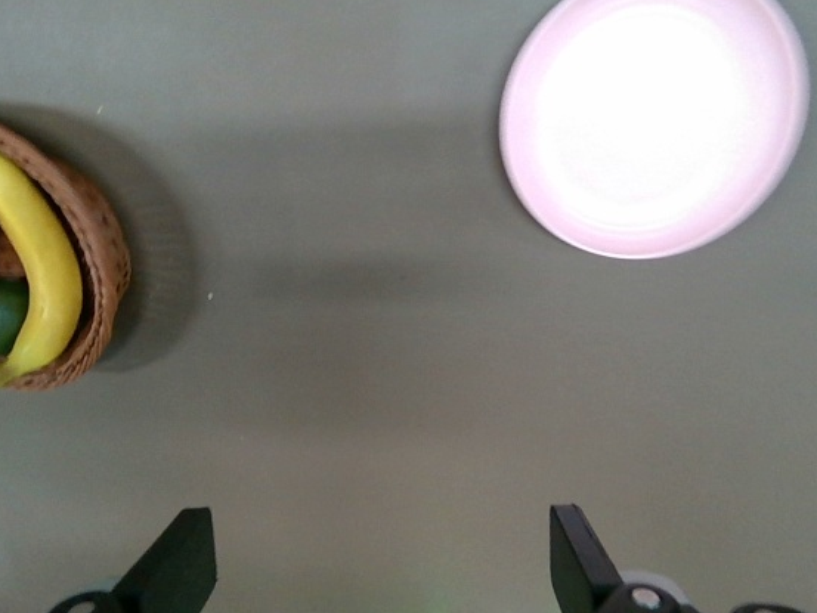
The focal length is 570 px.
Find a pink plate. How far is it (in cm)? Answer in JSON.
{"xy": [655, 108], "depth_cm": 40.3}
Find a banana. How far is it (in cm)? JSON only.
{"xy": [36, 262], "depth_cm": 47.0}
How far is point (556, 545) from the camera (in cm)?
14.3
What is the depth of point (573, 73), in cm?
40.2
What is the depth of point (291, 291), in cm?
51.0
